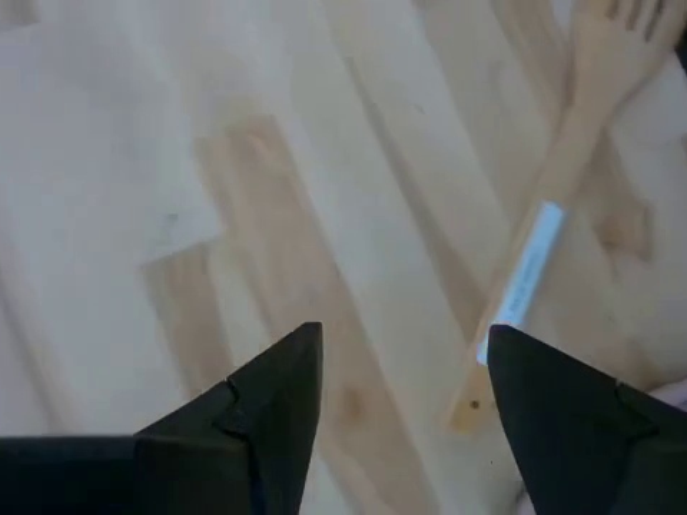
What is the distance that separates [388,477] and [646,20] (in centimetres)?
29.0

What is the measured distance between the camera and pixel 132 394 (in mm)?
211

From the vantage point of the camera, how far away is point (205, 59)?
0.232 metres

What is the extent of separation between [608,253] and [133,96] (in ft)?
0.840

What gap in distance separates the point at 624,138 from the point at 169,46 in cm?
24.7

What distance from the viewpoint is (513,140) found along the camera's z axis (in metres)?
0.245

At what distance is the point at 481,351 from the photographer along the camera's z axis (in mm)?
229

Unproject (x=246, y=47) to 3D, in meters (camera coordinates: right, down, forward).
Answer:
(-0.048, -0.105, 0.236)

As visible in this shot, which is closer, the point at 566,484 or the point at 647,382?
the point at 566,484

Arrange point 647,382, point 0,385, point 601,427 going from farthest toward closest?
point 647,382, point 0,385, point 601,427

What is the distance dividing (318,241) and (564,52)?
0.176 metres

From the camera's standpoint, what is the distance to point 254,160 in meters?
0.229

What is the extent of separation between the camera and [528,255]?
0.781 ft

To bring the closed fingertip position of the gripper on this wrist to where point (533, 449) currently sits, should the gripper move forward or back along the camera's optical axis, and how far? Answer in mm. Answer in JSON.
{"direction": "back", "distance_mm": 27}

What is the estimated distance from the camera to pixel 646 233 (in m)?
0.247

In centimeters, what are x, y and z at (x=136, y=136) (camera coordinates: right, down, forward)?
(-9.8, -5.7, 22.5)

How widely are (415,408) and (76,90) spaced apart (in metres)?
0.222

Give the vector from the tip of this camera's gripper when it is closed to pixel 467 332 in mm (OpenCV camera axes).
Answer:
(47, 18, 121)

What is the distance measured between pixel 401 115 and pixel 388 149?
0.066ft

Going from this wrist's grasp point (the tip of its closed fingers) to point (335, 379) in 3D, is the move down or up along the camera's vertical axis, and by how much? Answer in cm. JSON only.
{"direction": "down", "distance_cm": 3.8}

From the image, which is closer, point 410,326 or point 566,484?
point 566,484

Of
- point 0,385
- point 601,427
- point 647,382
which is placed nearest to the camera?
point 601,427

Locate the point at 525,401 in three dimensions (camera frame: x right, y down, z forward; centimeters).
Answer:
(3.4, 2.7, 8.5)

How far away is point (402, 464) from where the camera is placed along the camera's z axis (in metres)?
0.219

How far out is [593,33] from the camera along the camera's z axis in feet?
0.844

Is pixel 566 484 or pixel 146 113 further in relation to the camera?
pixel 146 113

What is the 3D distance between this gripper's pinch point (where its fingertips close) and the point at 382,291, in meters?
0.119
